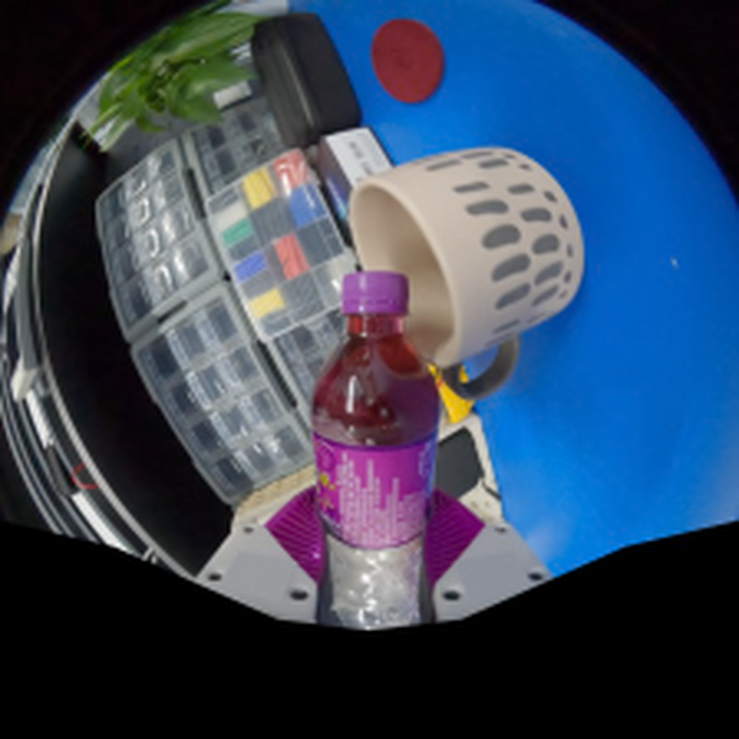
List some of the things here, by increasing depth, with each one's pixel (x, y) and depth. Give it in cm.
beige mug: [489, 249], 8.5 cm
small white box: [351, 156], 20.7 cm
yellow object: [258, 189], 25.8 cm
clear plastic organizer box: [282, 252], 28.2 cm
yellow object: [268, 301], 29.9 cm
yellow object: [453, 407], 30.9 cm
clear plastic organizer box: [206, 367], 33.2 cm

